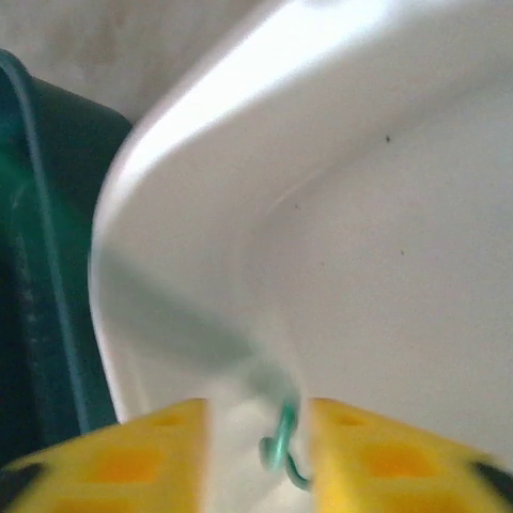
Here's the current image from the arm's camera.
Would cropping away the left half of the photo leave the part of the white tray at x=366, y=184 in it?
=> yes
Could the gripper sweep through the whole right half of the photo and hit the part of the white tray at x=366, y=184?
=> yes
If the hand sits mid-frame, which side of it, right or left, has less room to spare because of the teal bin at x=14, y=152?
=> left
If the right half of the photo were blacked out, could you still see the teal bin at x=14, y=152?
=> yes
